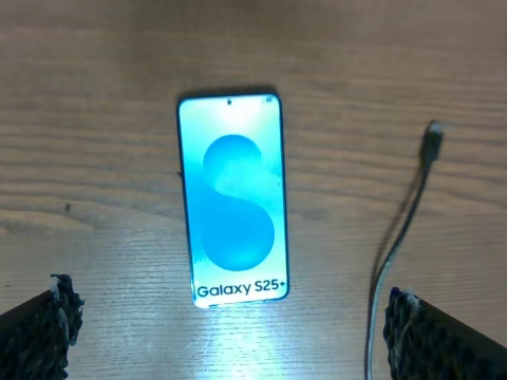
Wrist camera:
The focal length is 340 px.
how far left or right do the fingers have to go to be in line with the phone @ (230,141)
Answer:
Probably 3 millimeters left.
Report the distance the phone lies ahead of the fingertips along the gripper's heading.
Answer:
165 millimeters along the approach axis.
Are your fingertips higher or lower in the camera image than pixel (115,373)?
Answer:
In the camera image, the fingertips appear higher than pixel (115,373).
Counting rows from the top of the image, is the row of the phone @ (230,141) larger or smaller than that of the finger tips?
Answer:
The row number is smaller for the phone @ (230,141).
